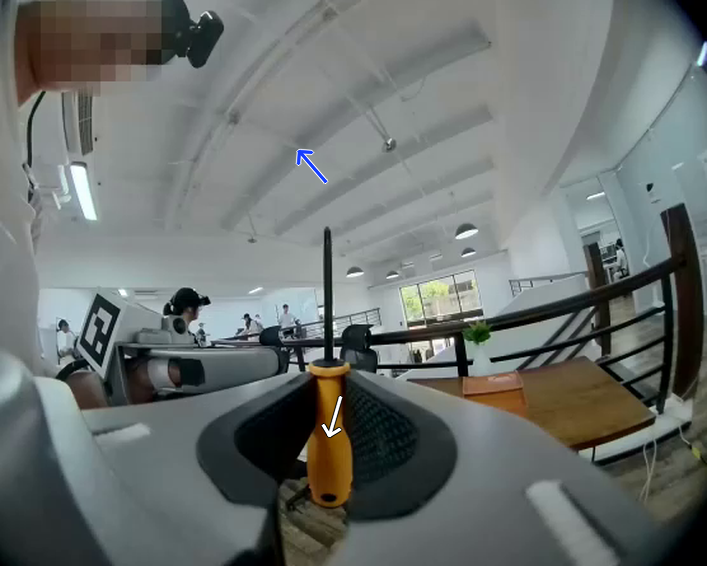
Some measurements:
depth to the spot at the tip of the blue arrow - 9 feet
